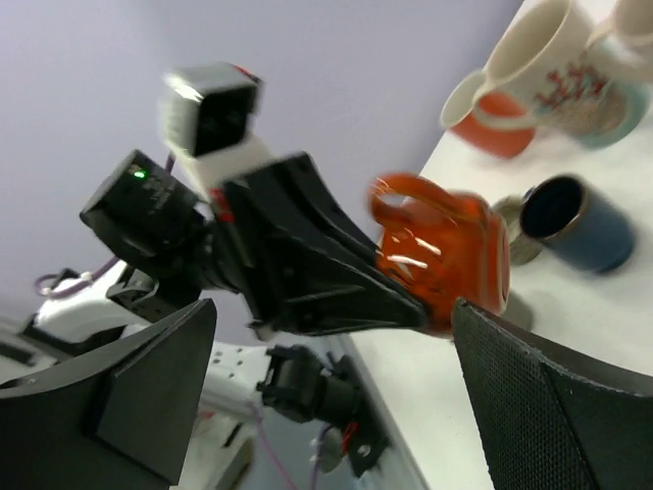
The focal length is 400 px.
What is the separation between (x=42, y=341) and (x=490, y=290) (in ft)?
1.486

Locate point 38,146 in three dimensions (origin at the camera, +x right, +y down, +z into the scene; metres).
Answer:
(-0.481, -0.170, 0.643)

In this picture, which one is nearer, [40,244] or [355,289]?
[355,289]

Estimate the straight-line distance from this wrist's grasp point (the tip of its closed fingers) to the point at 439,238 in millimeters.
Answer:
73

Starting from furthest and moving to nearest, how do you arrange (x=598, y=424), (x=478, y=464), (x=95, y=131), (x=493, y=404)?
(x=95, y=131) → (x=478, y=464) → (x=493, y=404) → (x=598, y=424)

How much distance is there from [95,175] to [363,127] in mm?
478

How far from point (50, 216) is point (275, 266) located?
652mm

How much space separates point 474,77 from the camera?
512mm

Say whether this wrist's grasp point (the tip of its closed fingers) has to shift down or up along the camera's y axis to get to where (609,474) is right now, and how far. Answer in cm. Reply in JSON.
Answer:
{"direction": "down", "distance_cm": 1.9}

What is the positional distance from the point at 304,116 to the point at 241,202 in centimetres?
55.4

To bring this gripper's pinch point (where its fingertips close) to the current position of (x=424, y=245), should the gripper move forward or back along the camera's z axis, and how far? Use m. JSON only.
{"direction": "forward", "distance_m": 0.046}

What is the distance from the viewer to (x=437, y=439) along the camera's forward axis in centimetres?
43.0

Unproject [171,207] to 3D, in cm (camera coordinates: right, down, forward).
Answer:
(-10.8, -2.9, 26.5)

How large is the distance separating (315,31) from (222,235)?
593 millimetres

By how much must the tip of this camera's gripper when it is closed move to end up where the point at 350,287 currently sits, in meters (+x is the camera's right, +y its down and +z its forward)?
(0.009, 0.000, 0.053)

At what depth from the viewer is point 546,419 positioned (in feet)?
0.265

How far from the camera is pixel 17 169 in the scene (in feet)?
2.121

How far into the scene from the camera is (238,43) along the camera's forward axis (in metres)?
0.662

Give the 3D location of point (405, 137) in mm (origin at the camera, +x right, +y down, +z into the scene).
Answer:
(137, -220, 772)

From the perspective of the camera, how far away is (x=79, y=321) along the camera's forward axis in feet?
1.308

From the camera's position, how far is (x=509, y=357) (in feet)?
0.322

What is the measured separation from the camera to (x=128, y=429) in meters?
0.087

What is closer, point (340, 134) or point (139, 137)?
point (139, 137)

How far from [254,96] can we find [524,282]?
1.127 feet

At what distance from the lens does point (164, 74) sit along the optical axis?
652mm

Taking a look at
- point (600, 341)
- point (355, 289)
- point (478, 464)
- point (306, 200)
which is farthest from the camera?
point (478, 464)

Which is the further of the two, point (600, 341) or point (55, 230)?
point (55, 230)
